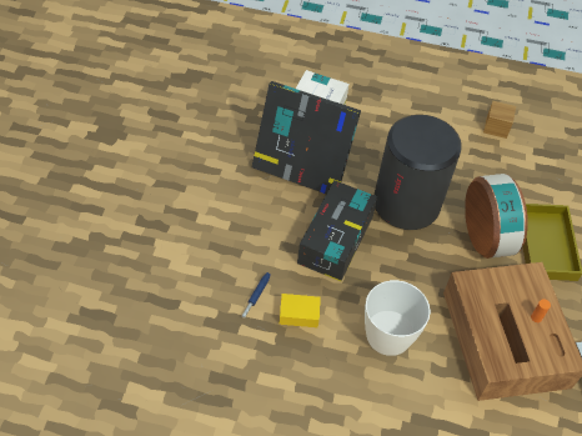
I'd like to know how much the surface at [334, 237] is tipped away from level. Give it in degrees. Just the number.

0

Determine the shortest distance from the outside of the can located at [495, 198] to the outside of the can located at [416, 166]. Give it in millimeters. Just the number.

20

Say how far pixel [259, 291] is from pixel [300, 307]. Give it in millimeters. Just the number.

47

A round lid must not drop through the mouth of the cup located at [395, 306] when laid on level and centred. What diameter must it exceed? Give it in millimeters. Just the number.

58

